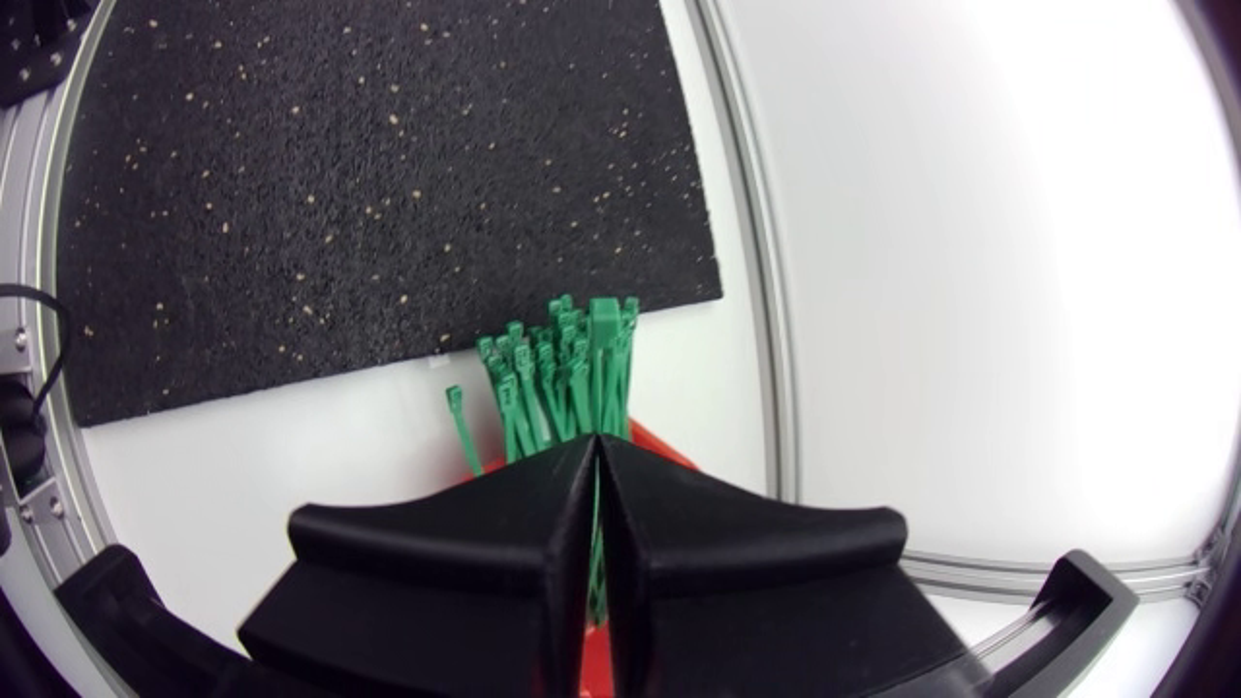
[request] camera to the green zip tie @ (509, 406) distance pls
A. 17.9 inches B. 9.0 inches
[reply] B
